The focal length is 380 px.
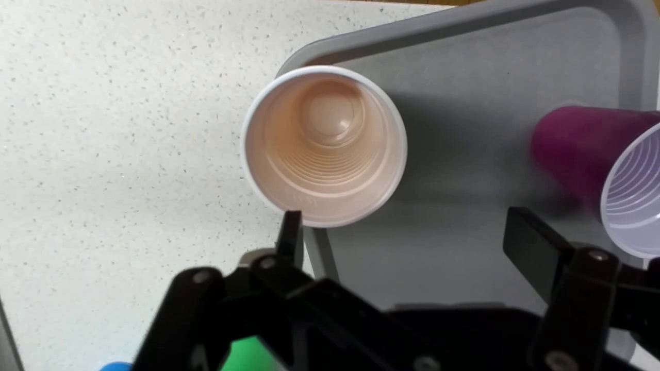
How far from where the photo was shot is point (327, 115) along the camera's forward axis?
12.56 inches

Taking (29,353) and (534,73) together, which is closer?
(534,73)

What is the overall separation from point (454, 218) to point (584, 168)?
0.431ft

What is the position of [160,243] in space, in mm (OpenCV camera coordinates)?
(-171, 62, 371)

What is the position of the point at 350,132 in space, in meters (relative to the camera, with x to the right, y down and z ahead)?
(0.014, -0.042, 0.320)

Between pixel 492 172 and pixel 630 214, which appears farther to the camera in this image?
pixel 492 172

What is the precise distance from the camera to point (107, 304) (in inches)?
15.66

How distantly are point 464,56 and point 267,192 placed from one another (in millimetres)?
197

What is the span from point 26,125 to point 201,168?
15.3cm

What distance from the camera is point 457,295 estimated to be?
0.387 metres

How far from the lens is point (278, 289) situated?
9.9 cm

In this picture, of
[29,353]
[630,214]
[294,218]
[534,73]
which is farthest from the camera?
[29,353]

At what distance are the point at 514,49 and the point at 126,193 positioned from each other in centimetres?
36.1

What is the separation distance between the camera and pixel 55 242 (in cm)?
37.1

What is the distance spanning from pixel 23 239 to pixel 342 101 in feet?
1.117

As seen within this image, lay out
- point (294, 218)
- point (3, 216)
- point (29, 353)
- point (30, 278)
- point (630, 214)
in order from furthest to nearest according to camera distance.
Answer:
1. point (29, 353)
2. point (30, 278)
3. point (3, 216)
4. point (630, 214)
5. point (294, 218)

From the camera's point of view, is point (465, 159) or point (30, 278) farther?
point (30, 278)

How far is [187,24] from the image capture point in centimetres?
29.8

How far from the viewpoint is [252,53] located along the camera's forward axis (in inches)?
12.02

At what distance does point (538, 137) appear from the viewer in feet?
1.035

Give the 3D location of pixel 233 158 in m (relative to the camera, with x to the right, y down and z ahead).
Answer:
(-0.090, -0.020, 0.338)

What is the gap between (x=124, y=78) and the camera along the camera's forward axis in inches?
12.34

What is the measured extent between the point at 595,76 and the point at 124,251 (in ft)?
1.490
